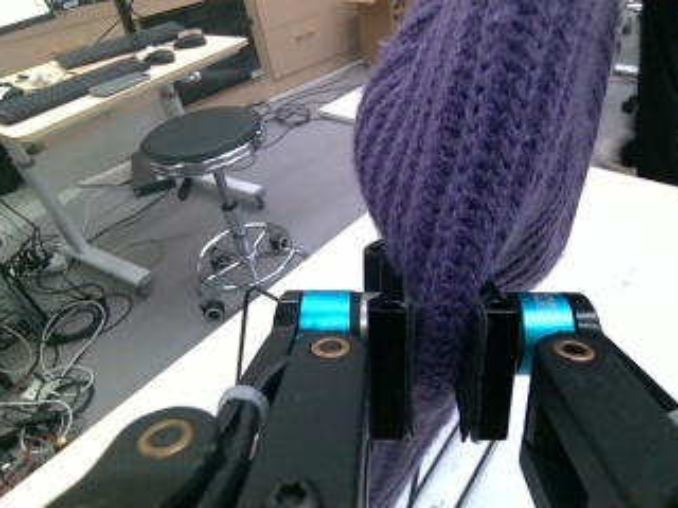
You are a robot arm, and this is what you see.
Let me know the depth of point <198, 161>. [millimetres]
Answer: About 1105 millimetres.
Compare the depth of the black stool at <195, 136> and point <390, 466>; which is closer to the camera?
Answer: Closer: point <390, 466>
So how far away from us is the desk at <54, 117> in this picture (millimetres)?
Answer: Roughly 1227 millimetres.
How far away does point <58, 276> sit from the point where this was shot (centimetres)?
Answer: Roughly 176.7 centimetres.
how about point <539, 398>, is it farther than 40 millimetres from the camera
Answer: Yes
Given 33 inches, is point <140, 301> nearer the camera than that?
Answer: No
